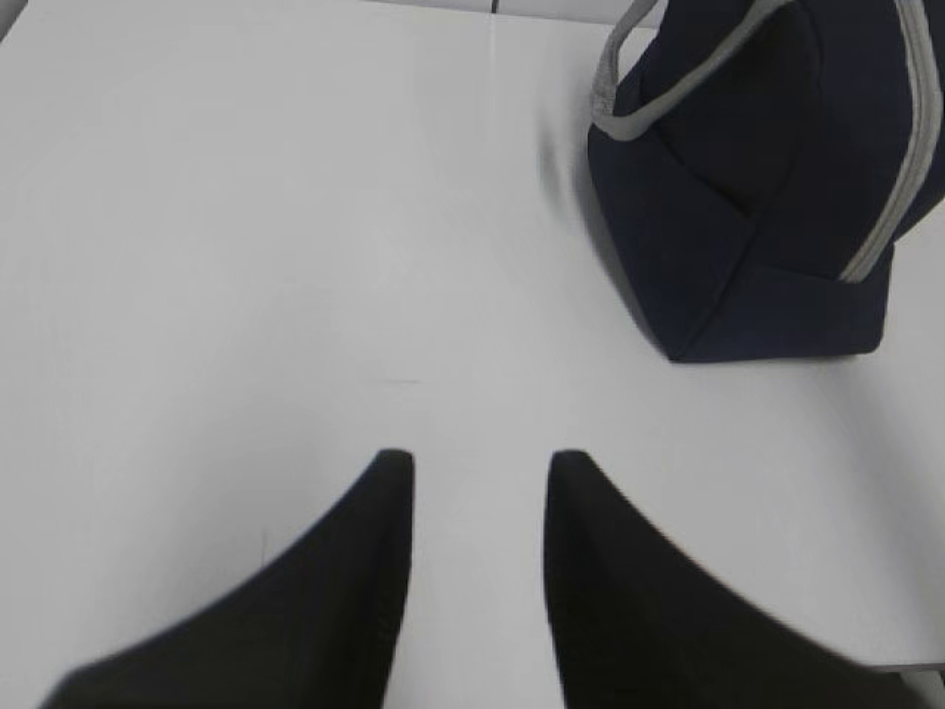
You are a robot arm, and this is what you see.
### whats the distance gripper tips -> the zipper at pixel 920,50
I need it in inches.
12 in

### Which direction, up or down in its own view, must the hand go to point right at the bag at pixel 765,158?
up

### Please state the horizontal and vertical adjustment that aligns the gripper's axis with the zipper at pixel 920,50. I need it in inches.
right 7 in, up 3 in

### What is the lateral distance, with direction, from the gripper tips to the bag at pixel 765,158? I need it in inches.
right 5 in

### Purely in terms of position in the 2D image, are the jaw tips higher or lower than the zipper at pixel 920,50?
lower

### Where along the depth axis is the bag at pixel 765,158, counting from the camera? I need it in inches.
14 in

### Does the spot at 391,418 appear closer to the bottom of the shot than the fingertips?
no

